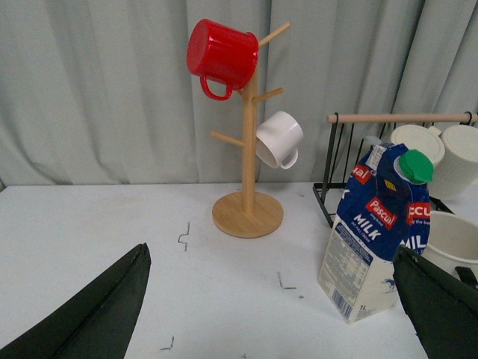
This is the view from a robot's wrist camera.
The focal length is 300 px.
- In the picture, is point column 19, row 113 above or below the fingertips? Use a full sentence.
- In the picture, point column 19, row 113 is above the fingertips.
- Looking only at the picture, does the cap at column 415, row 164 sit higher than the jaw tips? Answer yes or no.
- Yes.
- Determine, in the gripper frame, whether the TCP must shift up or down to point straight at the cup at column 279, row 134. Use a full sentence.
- In the gripper frame, the vertical direction toward the cup at column 279, row 134 is down.
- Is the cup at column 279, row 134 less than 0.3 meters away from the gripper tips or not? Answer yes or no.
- no
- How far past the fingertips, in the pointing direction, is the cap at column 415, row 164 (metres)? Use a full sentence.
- Along where the gripper points, the separation between its tips and the cap at column 415, row 164 is 0.160 meters.
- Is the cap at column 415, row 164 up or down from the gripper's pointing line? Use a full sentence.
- For pointing at the cap at column 415, row 164, the required vertical shift in the gripper frame is down.
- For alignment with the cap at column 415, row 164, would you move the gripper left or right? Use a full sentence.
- Relative to my fingers, the cap at column 415, row 164 is on my right.
